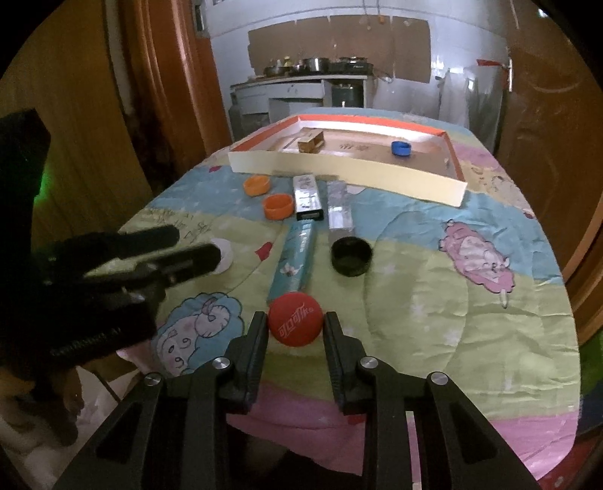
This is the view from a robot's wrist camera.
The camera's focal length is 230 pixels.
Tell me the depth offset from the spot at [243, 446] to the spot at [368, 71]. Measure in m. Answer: About 1.14 metres.
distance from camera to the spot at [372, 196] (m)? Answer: About 0.22 metres.
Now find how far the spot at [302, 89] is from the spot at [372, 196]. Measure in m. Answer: About 1.78 metres.
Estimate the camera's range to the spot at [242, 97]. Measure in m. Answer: About 1.71 metres.
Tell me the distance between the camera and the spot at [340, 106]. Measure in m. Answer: About 1.55 metres.
